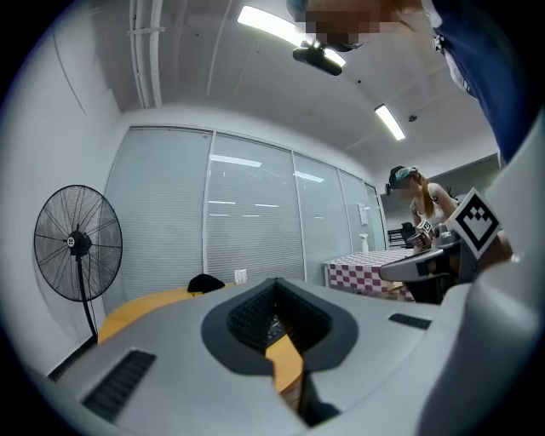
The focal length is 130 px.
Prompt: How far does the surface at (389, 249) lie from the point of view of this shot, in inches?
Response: 116.4 inches.

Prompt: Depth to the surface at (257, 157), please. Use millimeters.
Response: 1489 millimeters.

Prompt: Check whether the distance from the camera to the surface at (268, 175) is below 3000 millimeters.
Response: Yes.

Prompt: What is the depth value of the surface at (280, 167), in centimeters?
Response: 162.2 centimeters.

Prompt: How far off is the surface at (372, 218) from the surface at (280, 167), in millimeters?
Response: 2647 millimeters.

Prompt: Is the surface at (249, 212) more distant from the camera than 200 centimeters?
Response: No.

